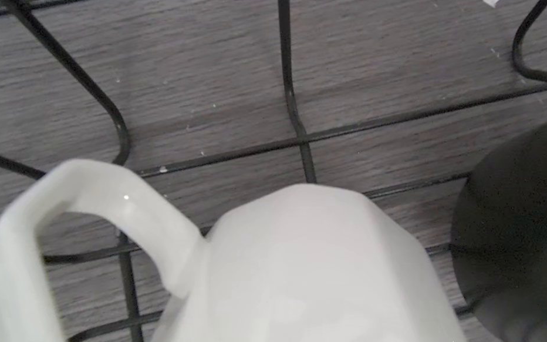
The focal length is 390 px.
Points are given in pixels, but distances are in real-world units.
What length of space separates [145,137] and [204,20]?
5.6cm

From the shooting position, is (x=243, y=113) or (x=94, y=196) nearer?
(x=94, y=196)

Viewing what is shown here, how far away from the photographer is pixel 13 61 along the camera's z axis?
0.188m

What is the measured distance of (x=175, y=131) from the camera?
180 mm

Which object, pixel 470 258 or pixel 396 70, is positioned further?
pixel 396 70

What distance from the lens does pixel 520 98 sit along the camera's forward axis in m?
0.182

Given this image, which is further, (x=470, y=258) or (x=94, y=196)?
(x=470, y=258)

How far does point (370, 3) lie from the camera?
0.192 meters

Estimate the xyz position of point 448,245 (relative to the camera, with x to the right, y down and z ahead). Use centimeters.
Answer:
(7.7, 3.1, 16.4)

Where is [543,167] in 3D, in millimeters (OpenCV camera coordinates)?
(74, -1, 103)

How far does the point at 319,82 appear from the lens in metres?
0.184

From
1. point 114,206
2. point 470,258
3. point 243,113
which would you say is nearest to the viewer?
point 114,206

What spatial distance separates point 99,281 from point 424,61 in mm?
171

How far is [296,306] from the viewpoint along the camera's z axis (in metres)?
0.063

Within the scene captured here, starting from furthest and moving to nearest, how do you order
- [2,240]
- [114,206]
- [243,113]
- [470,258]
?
[243,113], [470,258], [114,206], [2,240]

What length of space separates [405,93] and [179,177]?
10.8cm

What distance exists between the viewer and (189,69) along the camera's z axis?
0.609 ft

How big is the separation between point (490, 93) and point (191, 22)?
0.141 metres

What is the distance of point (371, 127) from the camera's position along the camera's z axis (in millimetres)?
164

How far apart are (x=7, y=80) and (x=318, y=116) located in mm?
137

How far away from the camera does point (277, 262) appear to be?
7.5cm

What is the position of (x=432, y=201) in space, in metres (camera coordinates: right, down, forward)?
(0.072, 0.013, 0.173)
